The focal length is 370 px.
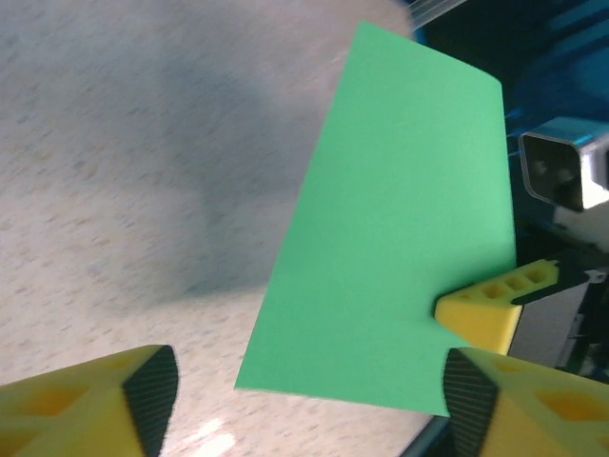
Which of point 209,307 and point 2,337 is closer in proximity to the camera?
point 2,337

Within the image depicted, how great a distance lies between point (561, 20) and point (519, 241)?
0.650 metres

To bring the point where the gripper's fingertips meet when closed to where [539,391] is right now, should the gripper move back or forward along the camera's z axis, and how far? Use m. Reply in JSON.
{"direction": "back", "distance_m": 0.026}

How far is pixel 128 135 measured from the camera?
10.84 inches

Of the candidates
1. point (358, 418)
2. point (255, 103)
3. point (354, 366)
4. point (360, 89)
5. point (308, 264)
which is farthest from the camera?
point (358, 418)

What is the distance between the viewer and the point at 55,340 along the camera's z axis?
219mm

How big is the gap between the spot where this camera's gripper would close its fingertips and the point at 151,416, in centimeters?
3.8

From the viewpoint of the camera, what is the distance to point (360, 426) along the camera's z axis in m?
0.405

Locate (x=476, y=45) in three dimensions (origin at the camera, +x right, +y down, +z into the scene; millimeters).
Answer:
(346, -367, 738)

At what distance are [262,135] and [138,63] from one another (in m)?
0.129

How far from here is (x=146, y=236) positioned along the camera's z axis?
27.1 centimetres

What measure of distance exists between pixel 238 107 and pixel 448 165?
243 millimetres

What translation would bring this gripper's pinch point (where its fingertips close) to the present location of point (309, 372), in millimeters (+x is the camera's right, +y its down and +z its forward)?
(2, 41, 100)

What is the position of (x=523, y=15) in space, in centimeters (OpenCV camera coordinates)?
(40.7, -39.4, 68.0)

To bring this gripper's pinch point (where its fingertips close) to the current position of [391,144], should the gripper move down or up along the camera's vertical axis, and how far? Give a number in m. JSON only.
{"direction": "up", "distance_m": 0.072}

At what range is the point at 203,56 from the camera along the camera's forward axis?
1.117ft

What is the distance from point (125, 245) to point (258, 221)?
0.126m

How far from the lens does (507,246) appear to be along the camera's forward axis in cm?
20.1

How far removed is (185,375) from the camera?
10.72 inches

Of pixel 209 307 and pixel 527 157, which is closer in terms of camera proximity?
pixel 527 157

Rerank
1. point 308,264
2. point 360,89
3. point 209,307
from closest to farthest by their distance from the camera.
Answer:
1. point 360,89
2. point 308,264
3. point 209,307

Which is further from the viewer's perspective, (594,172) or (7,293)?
(7,293)

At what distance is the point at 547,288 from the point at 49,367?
27.4cm

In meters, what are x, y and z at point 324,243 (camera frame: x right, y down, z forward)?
(0.010, 0.007, 0.175)

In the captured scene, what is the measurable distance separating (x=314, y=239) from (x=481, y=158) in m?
0.093

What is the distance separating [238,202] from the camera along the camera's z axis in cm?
34.0

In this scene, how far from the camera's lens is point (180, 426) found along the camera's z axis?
263 mm
